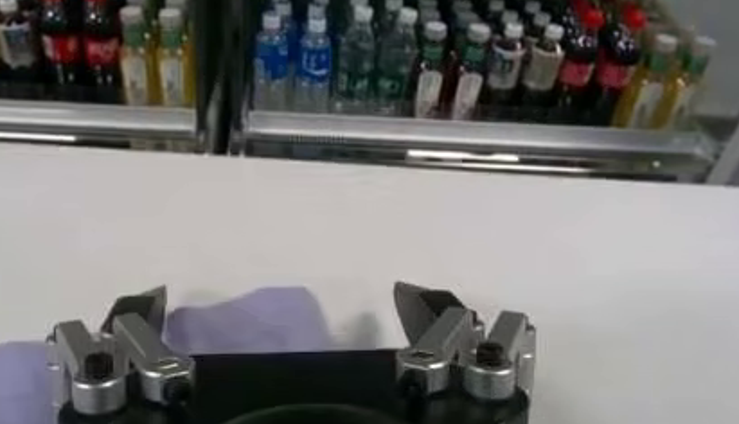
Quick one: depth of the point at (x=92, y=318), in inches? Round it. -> 8 inches.
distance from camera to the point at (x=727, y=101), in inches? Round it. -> 48 inches.
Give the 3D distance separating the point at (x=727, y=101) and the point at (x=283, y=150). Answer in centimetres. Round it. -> 85 centimetres.
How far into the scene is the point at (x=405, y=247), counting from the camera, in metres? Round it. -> 0.27 metres.
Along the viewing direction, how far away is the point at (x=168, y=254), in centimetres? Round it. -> 24 centimetres.
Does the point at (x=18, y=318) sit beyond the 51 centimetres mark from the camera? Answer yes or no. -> No.
